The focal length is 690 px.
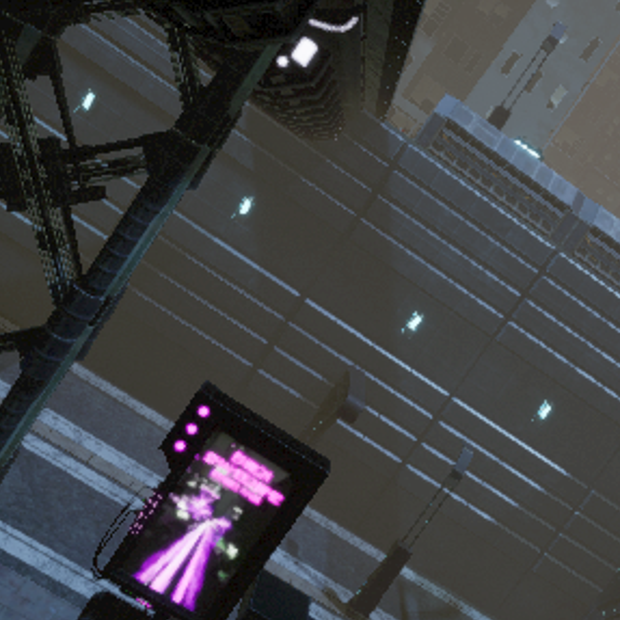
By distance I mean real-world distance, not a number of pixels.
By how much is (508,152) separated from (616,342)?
7358 mm

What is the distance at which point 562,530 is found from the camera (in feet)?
77.4

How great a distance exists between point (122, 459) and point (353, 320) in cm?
808

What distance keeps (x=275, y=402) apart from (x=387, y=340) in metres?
4.26

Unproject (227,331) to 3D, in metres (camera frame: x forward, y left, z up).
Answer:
(23.09, 2.49, -0.68)

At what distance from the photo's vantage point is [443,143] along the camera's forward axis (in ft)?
72.1

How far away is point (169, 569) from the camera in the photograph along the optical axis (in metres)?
10.9

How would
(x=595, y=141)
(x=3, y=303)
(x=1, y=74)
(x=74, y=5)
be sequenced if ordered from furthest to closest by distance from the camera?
(x=595, y=141), (x=3, y=303), (x=74, y=5), (x=1, y=74)

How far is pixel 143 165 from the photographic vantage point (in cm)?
998

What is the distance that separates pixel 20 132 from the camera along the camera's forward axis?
907 centimetres

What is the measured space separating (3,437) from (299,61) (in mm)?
6483

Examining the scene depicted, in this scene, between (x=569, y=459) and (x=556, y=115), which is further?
(x=556, y=115)

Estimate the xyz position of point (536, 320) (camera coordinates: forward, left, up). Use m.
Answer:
(22.22, -7.65, -0.35)

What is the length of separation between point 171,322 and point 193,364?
1.55 metres

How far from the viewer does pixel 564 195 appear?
22.1 m

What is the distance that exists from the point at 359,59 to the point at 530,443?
15.7 m

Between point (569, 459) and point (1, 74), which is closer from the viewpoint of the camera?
point (1, 74)

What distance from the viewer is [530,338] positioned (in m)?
22.3

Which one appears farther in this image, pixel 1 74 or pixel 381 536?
pixel 381 536

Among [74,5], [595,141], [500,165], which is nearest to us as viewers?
[74,5]

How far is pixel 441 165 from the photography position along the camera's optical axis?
72.4 ft

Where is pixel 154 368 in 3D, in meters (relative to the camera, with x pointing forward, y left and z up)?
(23.70, 4.90, -1.89)

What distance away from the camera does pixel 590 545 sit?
76.7 ft
